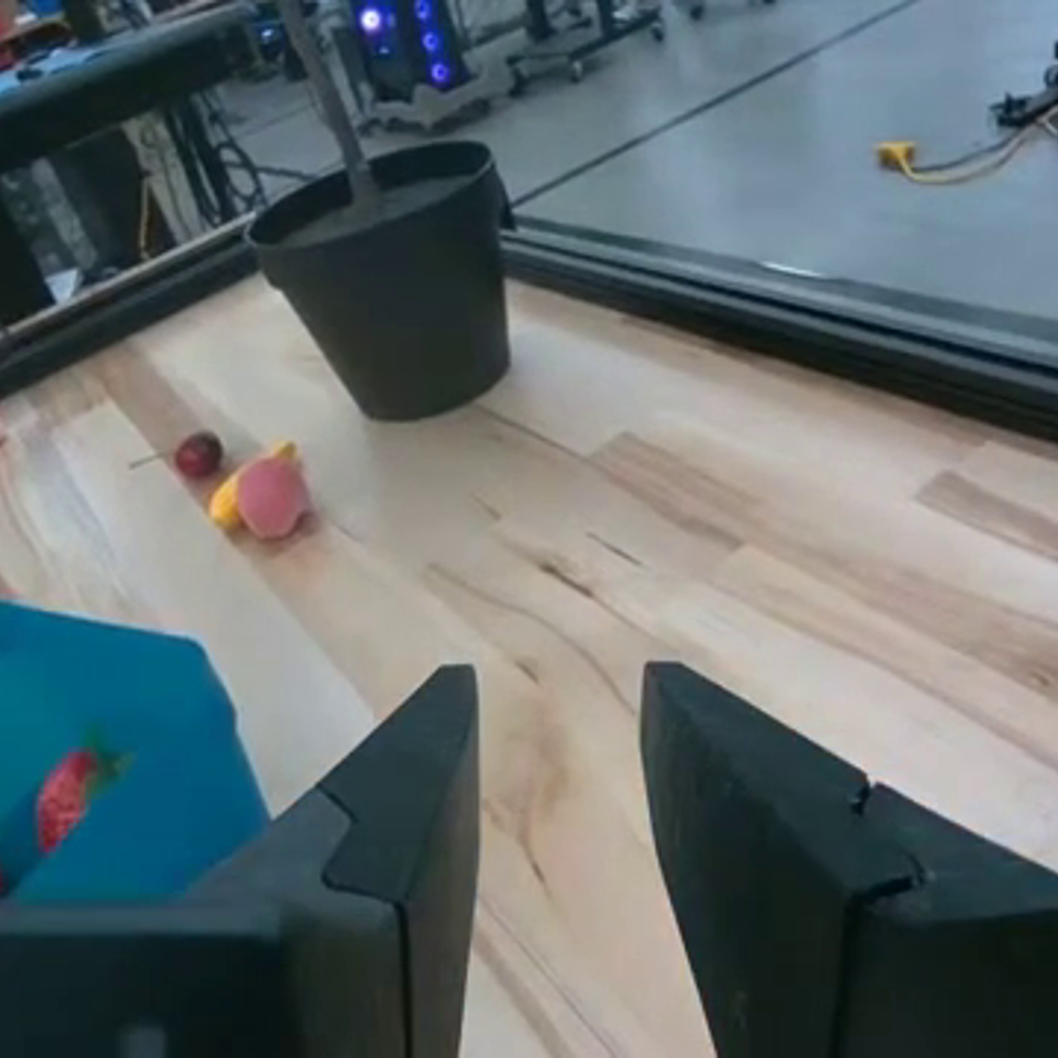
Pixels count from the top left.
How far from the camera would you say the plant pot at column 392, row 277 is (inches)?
About 16.1 in.
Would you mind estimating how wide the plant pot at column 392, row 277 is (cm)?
That'd be about 9.4 cm.
